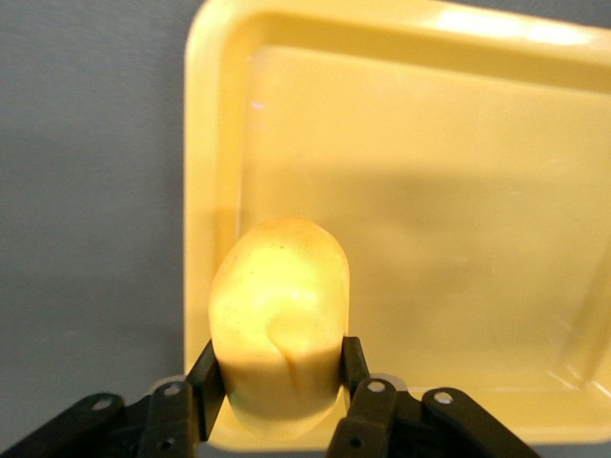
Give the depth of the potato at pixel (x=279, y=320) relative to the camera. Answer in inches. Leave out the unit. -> 5.2
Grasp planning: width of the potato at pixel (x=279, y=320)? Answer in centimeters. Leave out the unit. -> 5.4
